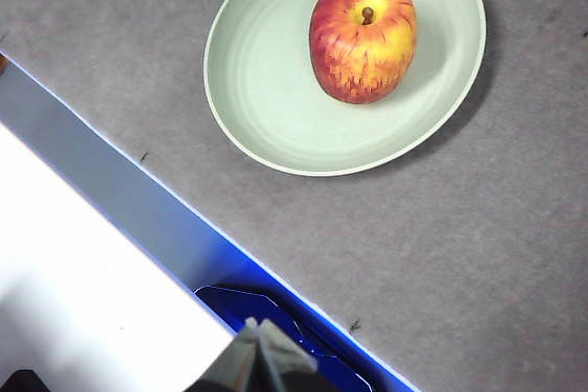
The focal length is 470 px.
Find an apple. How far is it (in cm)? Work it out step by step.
Position in the image: (361, 43)
Edges: (310, 48), (414, 48)
Span in the image = 414 - 310 = 104 px
Actual span ≈ 6.5 cm
Depth = focal length * actual span / span in the image = 470 * 6.5 / 104 = 29.4 cm
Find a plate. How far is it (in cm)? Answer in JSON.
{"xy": [272, 98], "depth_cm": 37.2}
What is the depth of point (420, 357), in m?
0.30
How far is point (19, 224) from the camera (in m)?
0.42
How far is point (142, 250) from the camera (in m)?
0.38
